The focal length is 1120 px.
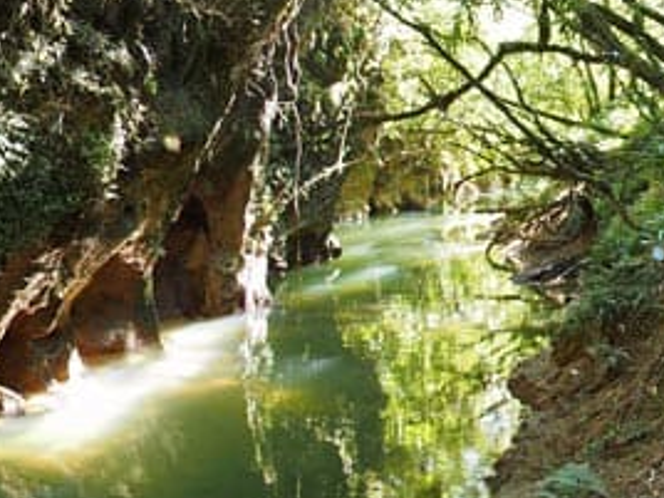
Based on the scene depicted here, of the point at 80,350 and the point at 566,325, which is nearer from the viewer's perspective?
the point at 566,325

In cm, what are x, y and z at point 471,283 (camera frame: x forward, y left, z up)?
(1691, -189, -48)

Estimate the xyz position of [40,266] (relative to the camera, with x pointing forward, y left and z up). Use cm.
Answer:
(921, 245, -16)

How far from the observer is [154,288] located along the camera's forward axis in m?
14.0

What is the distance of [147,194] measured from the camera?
36.1 feet

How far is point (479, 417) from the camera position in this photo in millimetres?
9439

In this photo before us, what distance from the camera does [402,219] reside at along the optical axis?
31.3 metres

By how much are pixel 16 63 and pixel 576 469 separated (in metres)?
5.17

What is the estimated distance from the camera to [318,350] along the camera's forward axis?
12.4 meters

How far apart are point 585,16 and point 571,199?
19.3ft

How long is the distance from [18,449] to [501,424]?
371 cm

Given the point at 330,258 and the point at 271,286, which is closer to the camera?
the point at 271,286

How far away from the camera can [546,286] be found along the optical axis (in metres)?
13.9

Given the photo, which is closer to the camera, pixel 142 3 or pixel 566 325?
pixel 566 325

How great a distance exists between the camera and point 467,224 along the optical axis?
27.1m

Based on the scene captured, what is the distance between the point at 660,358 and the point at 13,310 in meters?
5.10

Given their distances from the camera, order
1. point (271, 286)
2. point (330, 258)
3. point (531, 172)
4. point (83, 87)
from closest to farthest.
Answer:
1. point (531, 172)
2. point (83, 87)
3. point (271, 286)
4. point (330, 258)

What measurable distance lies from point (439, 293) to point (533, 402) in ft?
25.2

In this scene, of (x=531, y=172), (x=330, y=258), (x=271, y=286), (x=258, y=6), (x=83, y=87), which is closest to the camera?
(x=531, y=172)

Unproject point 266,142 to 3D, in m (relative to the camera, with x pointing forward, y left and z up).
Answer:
(14.20, 0.85, 1.34)

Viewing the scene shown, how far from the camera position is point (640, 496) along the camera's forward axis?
17.7ft

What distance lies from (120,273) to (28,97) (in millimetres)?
3753

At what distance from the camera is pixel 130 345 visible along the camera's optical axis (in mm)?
12241
